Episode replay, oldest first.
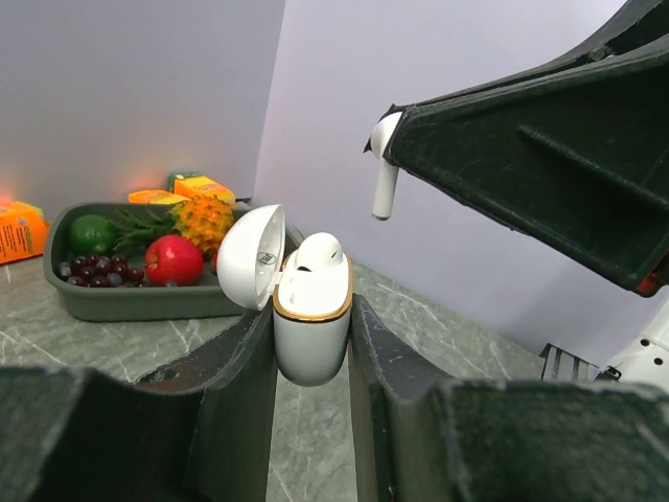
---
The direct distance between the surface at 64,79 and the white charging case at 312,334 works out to 26.4 in.
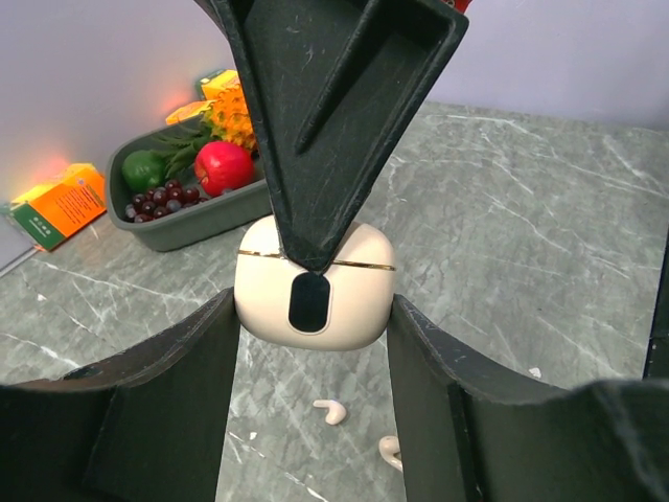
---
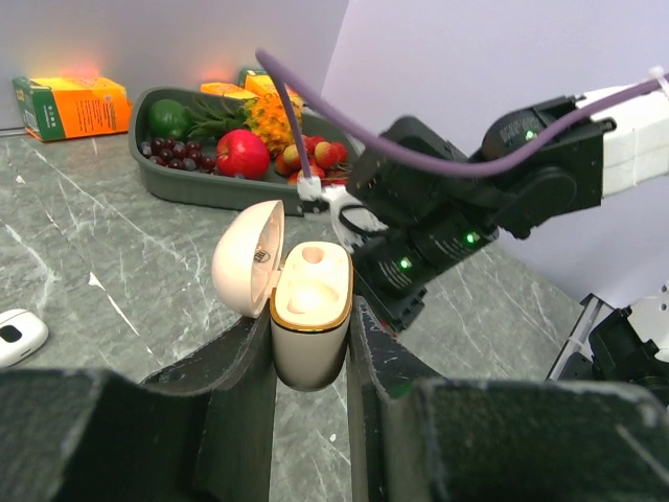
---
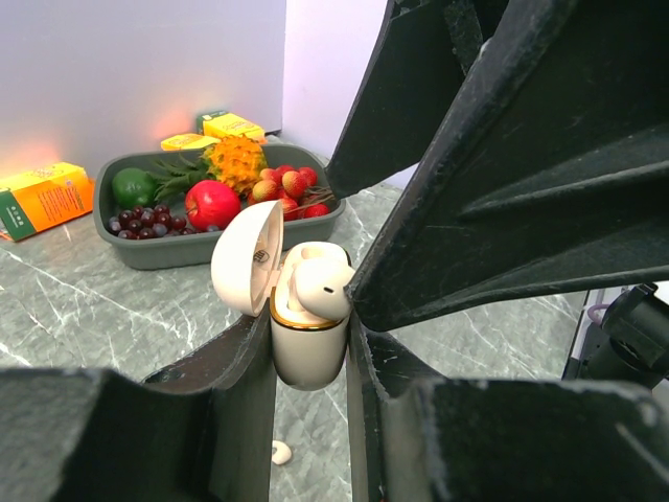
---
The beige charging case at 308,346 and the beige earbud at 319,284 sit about 0.8 in from each other.
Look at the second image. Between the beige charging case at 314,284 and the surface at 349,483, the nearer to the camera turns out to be the beige charging case at 314,284.
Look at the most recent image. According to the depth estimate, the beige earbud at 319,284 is 3.9 in from the camera.
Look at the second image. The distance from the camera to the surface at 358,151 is 4.6 in.
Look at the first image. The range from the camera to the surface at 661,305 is 15.3 in.
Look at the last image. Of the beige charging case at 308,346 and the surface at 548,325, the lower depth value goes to the beige charging case at 308,346.
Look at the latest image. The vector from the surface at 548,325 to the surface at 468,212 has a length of 21.6 in.
